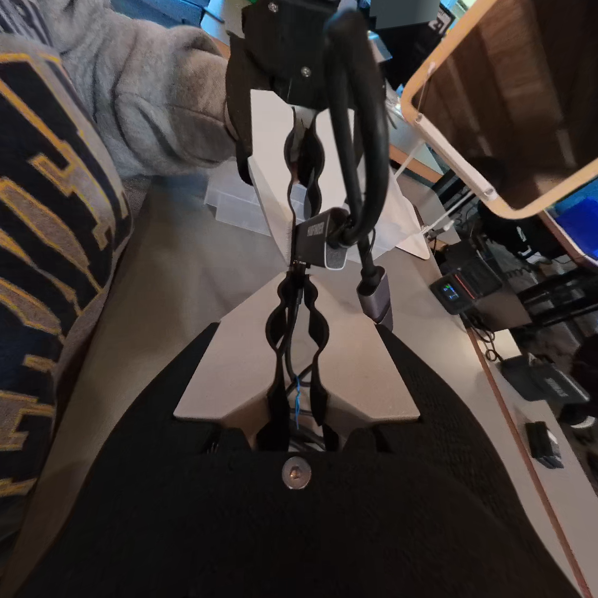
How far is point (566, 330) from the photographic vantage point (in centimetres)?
279.9

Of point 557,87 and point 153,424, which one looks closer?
point 153,424

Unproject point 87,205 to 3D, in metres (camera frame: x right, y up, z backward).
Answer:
(-0.137, 0.061, -0.162)

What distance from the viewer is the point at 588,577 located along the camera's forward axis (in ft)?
1.09

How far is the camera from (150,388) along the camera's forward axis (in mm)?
72

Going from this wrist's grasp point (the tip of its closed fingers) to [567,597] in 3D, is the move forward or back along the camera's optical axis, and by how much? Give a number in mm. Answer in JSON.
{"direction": "back", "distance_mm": 114}

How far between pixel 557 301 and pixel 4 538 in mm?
3674

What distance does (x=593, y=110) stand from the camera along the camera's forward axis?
1.219 ft

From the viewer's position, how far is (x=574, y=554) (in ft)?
1.12

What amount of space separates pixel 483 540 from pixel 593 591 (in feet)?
1.85

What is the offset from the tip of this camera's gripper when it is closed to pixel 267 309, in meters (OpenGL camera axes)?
(-0.013, -0.018, 0.049)

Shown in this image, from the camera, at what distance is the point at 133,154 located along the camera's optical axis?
272 millimetres

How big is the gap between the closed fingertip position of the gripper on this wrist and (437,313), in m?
0.42

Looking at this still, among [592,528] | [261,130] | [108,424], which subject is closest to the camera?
[261,130]

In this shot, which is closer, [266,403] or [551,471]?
[266,403]

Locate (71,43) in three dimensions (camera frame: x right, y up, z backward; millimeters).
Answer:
(-187, 209, -205)

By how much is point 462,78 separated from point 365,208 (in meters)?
0.58

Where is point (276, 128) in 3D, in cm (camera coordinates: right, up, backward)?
(-1.3, 9.8, -14.5)

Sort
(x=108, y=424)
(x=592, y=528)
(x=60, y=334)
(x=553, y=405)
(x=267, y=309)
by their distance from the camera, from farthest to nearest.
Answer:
(x=553, y=405), (x=592, y=528), (x=108, y=424), (x=60, y=334), (x=267, y=309)

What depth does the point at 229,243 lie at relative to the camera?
33.3 centimetres

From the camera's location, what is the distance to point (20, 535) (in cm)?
15.0

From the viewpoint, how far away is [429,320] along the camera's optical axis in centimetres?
45.8

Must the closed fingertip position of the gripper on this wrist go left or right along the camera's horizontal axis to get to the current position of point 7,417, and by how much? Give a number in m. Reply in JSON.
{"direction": "left", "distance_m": 0.152}

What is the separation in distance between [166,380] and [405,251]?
1.825 ft

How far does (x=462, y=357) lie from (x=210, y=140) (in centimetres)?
50.4

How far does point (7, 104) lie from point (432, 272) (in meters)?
0.62

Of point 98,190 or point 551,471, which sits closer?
point 98,190
